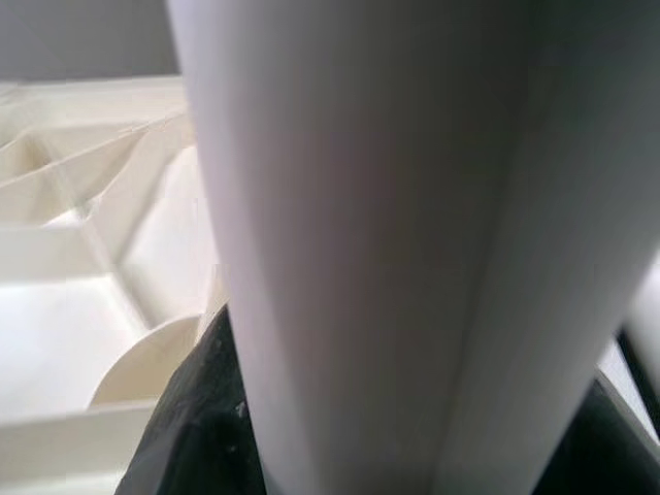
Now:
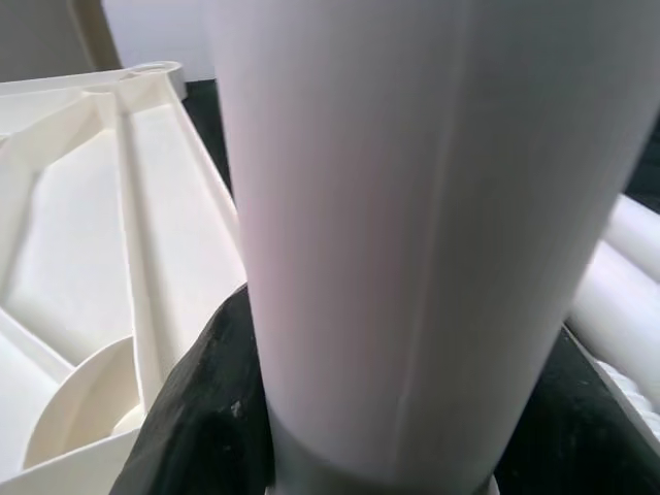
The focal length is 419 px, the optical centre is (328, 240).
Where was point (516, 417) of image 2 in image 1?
out of view
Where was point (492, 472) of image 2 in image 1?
out of view
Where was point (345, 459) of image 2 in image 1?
out of view
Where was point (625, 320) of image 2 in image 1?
out of view
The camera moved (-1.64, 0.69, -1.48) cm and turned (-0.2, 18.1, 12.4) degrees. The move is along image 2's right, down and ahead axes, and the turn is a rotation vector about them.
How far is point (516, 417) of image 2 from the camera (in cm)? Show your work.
In image 1: out of view, so can't triangulate
Estimated depth ~ 5.8 cm
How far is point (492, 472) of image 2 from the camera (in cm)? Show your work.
In image 1: out of view, so can't triangulate
Estimated depth ~ 6.2 cm
